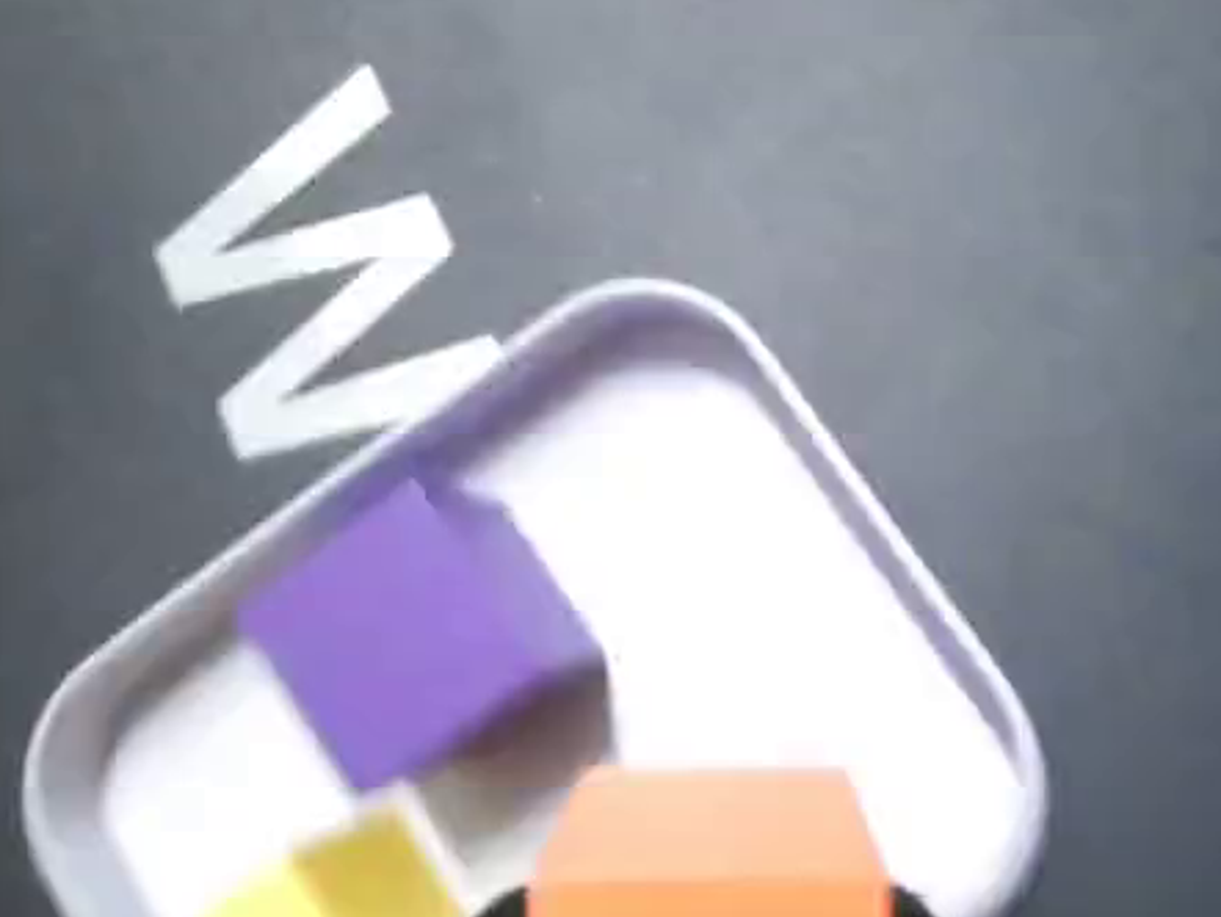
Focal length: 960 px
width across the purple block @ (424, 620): 4 cm
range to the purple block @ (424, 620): 12 cm
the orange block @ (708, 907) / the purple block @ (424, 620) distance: 5 cm
